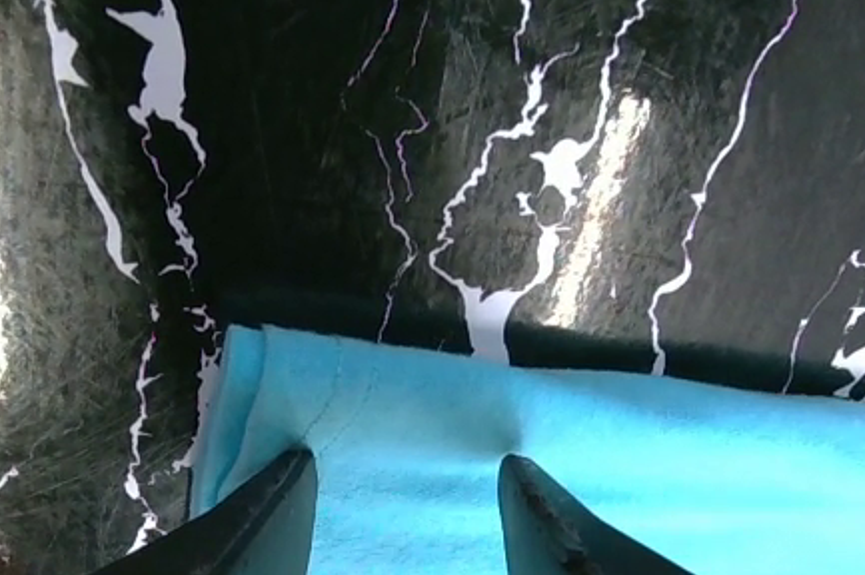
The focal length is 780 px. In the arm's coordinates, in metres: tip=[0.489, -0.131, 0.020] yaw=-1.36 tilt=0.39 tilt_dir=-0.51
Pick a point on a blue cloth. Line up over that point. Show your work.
Blue cloth: pixel (836, 512)
Spot straight below the gripper: (398, 465)
Offset right in the image ≈ 0.105 m
Offset up in the image ≈ -0.030 m
Image right, in the arm's axes = (cos(yaw), sin(yaw)) = (cos(-1.36), sin(-1.36)) = (0.209, -0.978)
Image up, in the arm's axes = (-sin(yaw), cos(yaw)) = (0.978, 0.209)
Move = offset right * image right + offset up * image up = 0.105 * (0.209, -0.978) + (-0.030) * (0.978, 0.209) = (-0.007, -0.109) m
Target = tip + move = (0.489, -0.131) + (-0.007, -0.109) = (0.482, -0.240) m
Length of the move = sqrt((-0.007)^2 + (-0.109)^2) = 0.109 m
Lined up before the move (within 0.02 m)? 0.109 >= 0.02, so no
